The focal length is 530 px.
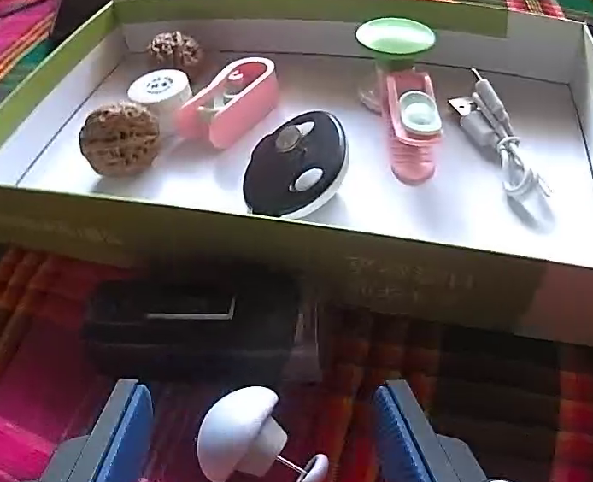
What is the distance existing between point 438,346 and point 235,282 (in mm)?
61

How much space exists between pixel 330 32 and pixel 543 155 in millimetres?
115

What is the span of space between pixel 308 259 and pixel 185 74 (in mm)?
136

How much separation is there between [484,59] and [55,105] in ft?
0.669

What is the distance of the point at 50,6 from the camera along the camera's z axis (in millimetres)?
365

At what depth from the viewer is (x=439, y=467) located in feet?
0.268

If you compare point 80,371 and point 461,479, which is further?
point 80,371

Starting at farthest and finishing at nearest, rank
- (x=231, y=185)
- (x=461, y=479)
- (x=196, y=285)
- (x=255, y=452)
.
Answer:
(x=231, y=185)
(x=196, y=285)
(x=255, y=452)
(x=461, y=479)

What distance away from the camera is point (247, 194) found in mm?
179

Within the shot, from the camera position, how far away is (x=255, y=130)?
0.707ft

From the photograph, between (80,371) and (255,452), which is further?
(80,371)

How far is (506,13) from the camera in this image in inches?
8.19

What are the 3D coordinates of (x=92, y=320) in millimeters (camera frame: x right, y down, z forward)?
(-56, 22, 137)

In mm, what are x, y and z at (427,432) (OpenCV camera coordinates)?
(25, 36, 92)

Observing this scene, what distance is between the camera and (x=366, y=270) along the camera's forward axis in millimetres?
137

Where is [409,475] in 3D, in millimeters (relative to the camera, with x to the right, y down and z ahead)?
(21, 42, 86)

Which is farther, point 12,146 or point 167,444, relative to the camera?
point 12,146

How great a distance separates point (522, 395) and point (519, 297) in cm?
2.7

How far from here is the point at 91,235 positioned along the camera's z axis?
160mm

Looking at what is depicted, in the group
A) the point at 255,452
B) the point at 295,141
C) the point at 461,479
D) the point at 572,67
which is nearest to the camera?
the point at 461,479

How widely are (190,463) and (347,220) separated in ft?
0.310

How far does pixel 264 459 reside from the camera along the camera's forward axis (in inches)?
4.45

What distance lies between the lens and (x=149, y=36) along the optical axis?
0.264 meters
